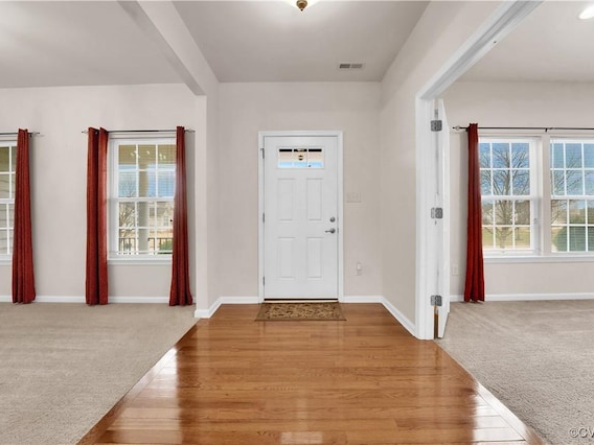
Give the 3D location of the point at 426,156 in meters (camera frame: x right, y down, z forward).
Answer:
(1.09, -0.56, 2.61)

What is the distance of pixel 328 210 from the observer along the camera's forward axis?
3820 millimetres

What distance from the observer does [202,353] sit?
94.3 inches

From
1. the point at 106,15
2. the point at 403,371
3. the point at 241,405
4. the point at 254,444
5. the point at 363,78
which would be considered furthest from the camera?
the point at 363,78

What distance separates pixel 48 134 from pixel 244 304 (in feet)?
10.9

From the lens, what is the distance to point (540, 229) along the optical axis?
158 inches

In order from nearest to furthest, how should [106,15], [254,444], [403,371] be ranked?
[254,444], [403,371], [106,15]

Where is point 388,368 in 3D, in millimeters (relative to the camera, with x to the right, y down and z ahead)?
(632, 1007, 2129)

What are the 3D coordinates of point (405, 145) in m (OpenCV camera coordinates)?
(1.03, -0.73, 2.94)

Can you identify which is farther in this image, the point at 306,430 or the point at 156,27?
the point at 156,27

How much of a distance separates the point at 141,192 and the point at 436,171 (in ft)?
11.5

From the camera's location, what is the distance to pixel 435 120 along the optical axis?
263 centimetres

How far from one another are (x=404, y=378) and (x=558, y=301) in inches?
124

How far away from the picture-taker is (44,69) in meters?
3.52

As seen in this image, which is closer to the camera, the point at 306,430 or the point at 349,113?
the point at 306,430

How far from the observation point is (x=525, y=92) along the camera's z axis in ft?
12.8

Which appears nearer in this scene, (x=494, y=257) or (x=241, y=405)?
(x=241, y=405)

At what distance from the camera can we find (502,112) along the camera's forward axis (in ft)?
12.8

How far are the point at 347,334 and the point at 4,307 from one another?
13.4ft

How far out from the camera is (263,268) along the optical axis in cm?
381

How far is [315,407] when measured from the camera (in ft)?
5.53

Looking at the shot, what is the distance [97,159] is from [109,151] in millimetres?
222

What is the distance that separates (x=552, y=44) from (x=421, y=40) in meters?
1.60
